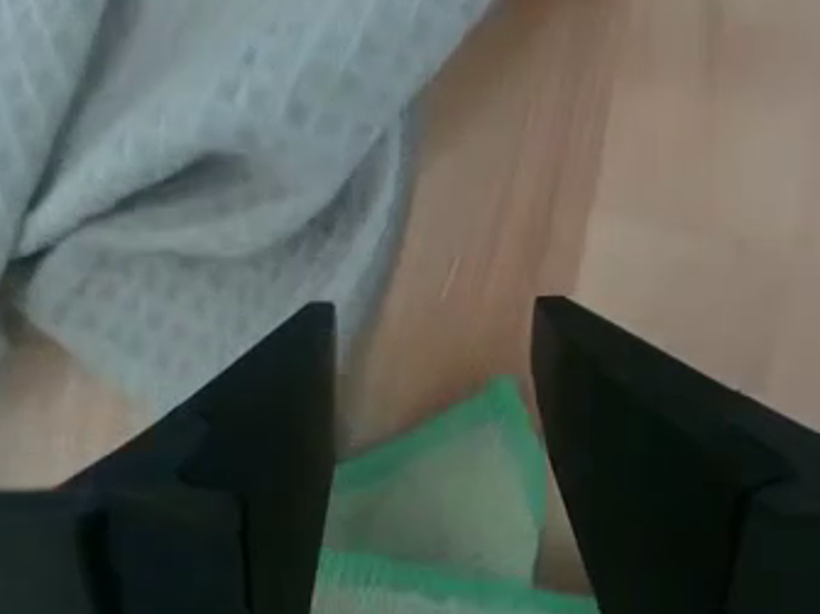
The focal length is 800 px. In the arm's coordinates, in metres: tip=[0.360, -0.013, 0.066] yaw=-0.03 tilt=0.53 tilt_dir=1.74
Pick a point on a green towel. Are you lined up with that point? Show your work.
Green towel: at (424, 485)
Where the gripper would land: (440, 334)
Gap right in the picture ≈ -0.004 m
Gap up in the picture ≈ -0.033 m
Picture right, in the arm's axes = (cos(yaw), sin(yaw)) = (cos(-0.03), sin(-0.03)) = (1.000, -0.030)
Picture up, in the arm's axes = (-sin(yaw), cos(yaw)) = (0.030, 1.000)
Move = gap right × picture right + gap up × picture up = -0.004 × (1.000, -0.030) + (-0.033) × (0.030, 1.000) = (-0.005, -0.033) m
Target = tip + move = (0.360, -0.013) + (-0.005, -0.033) = (0.355, -0.046) m
Length of the move = √((-0.005)² + (-0.033)²) = 0.033 m
Lined up (within 0.02 m)? 0.033 ≥ 0.02, so no
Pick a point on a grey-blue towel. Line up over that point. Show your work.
Grey-blue towel: at (59, 69)
Where the gripper would land: (440, 334)
Gap right in the picture ≈ -0.089 m
Gap up in the picture ≈ 0.062 m
Picture right, in the arm's axes = (cos(yaw), sin(yaw)) = (cos(-0.03), sin(-0.03)) = (1.000, -0.030)
Picture up, in the arm's axes = (-sin(yaw), cos(yaw)) = (0.030, 1.000)
Move = gap right × picture right + gap up × picture up = -0.089 × (1.000, -0.030) + 0.062 × (0.030, 1.000) = (-0.087, 0.065) m
Target = tip + move = (0.360, -0.013) + (-0.087, 0.065) = (0.273, 0.052) m
Length of the move = √((-0.087)² + 0.065²) = 0.109 m
Lined up before the move (within 0.02 m)? 0.109 ≥ 0.02, so no
